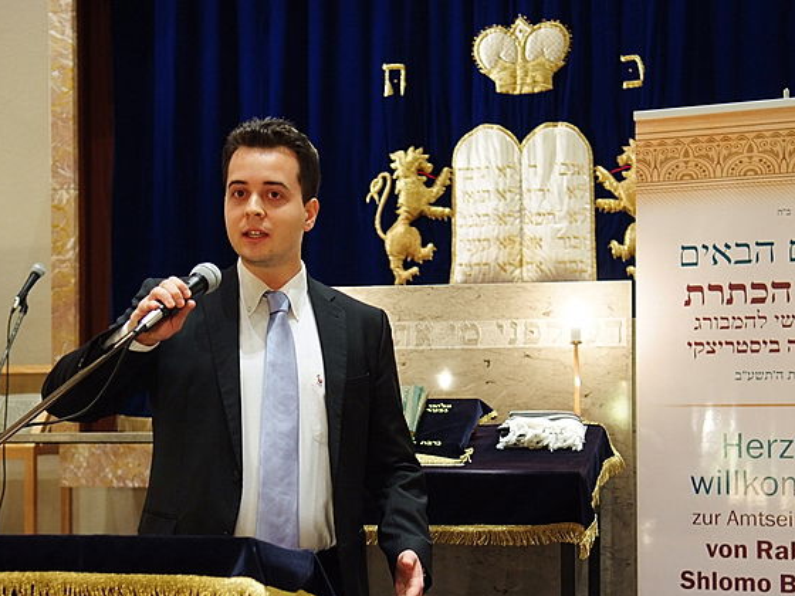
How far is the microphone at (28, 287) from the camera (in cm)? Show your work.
Edges: (41, 264), (17, 309)
Actual span across the line of sight ≈ 18.5 cm
Span in pixels = √((41 - 17)² + (309 - 264)²) = 51 px
Focal length ≈ 1480 px
Depth = focal length · actual span / span in pixels = 1480 · 18.5 / 51 = 536.9 cm
